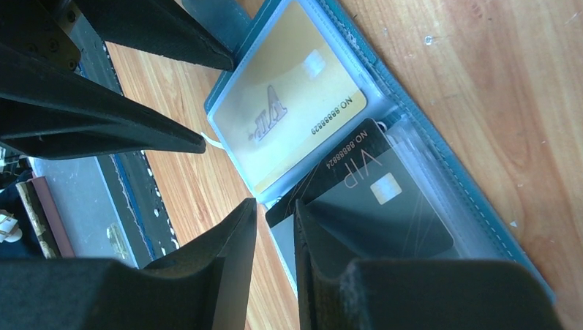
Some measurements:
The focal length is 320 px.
Question: How far is point <428, 253> from me, looking through this camera? [millimeters] Use a full sentence.
Answer: Point <428, 253> sits 110 millimetres from the camera.

Question: Distance to point <37, 38> exceeds distance to point <417, 236> by how much? [millimeters] Use a full sentence.
Answer: Along the optical axis, point <37, 38> is offset behind point <417, 236> by 25 millimetres.

Question: I want the one farther from the camera, point <3, 168> or point <103, 76>. Use a full sentence.
Answer: For point <3, 168> versus point <103, 76>, the deeper object is point <3, 168>.

